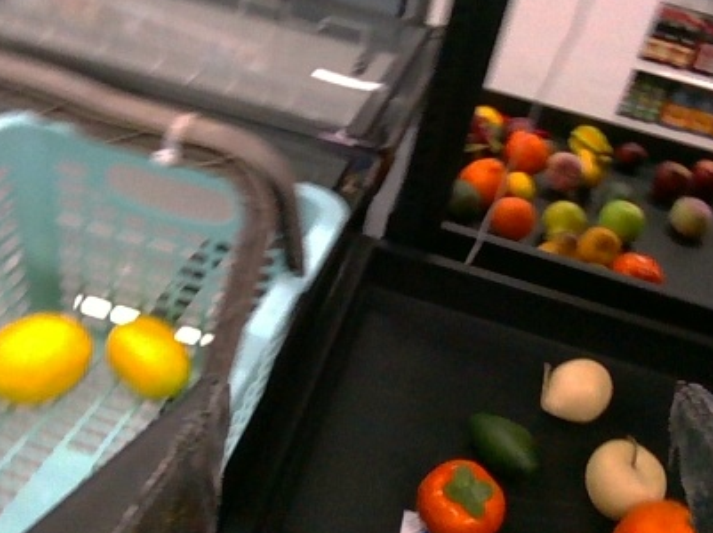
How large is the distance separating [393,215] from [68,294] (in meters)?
0.509

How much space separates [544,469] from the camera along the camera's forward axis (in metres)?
0.814

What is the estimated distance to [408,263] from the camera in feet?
3.323

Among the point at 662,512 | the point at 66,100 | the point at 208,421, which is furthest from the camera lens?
the point at 662,512

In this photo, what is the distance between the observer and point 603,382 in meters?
0.877

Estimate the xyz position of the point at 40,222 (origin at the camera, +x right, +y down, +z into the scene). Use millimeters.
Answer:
(-265, -37, 605)

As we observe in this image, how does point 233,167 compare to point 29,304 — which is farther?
point 29,304

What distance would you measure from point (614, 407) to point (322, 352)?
1.328 feet

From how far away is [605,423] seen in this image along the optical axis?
0.897 m

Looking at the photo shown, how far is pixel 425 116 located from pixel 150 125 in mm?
664

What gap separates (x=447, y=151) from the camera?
962 mm

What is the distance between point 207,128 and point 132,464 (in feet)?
0.846

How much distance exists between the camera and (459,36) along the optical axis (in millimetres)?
872

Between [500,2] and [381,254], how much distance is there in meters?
0.374

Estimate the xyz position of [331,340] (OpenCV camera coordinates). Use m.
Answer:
(-0.028, 0.085, 0.830)

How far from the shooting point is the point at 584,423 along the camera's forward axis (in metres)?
0.892

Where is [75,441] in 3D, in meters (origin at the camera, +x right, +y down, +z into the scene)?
(-0.212, 0.132, 0.545)

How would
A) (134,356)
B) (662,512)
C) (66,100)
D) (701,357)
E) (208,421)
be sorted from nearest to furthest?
1. (208,421)
2. (66,100)
3. (134,356)
4. (662,512)
5. (701,357)

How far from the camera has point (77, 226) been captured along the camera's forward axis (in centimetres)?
59.9

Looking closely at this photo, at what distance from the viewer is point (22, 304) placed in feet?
2.101

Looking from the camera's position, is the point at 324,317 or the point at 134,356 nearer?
the point at 134,356

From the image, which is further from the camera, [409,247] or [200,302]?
[409,247]

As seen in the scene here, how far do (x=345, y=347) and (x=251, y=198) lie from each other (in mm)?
611
